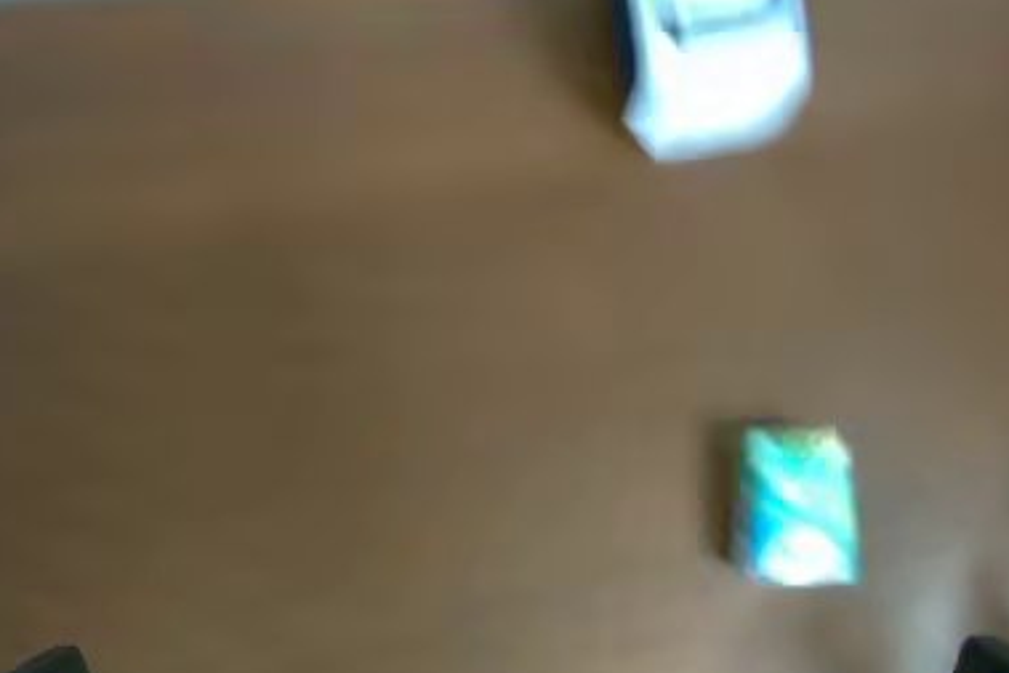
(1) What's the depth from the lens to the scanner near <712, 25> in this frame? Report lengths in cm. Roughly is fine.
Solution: 44 centimeters
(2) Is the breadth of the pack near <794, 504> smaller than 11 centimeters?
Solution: yes
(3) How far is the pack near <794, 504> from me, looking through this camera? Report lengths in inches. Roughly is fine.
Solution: 18 inches
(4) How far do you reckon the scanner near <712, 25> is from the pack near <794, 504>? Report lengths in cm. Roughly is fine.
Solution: 25 centimeters
